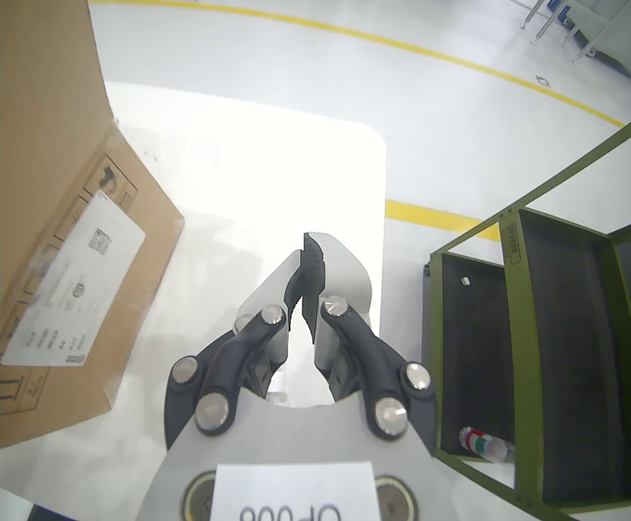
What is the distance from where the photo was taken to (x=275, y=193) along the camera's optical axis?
354 mm

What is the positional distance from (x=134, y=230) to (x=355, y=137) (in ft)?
1.18

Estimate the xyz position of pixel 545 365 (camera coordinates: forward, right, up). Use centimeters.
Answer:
(47.0, 52.8, -25.0)

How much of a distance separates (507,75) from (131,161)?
8.633 ft

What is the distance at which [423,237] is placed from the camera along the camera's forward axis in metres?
1.04

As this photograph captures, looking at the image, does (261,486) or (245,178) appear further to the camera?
(245,178)

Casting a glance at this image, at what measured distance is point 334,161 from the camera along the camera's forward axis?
1.261 feet

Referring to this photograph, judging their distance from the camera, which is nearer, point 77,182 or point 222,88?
point 77,182

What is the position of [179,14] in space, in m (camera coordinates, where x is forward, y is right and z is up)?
(1.548, -0.896, 1.689)

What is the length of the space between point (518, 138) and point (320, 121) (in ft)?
5.55

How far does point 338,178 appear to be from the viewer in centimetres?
37.2

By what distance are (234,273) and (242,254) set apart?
0.03 metres

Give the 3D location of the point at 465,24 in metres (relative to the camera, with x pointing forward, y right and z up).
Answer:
(1.950, 1.475, 2.086)

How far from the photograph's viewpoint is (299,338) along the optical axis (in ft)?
0.92

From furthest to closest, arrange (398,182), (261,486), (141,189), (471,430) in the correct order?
(398,182) → (471,430) → (141,189) → (261,486)

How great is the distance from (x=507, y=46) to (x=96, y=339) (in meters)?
3.26

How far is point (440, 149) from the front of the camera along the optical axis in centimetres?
125.7

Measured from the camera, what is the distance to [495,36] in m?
1.94

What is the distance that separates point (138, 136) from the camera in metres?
0.37

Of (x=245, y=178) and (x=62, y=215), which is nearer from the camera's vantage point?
(x=62, y=215)

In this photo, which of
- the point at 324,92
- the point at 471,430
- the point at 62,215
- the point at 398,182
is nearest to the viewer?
the point at 62,215

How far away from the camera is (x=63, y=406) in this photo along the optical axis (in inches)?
6.99

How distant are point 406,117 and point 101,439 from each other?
1677mm
